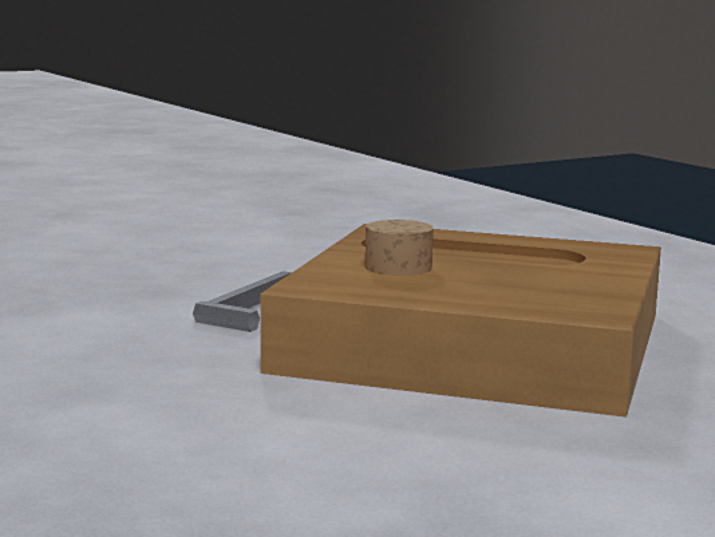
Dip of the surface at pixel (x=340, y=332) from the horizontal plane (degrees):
90
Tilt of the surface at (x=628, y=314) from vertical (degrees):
89
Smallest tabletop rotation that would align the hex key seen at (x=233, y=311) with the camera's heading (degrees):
28
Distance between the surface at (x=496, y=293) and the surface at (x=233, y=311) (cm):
9
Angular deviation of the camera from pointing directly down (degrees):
76
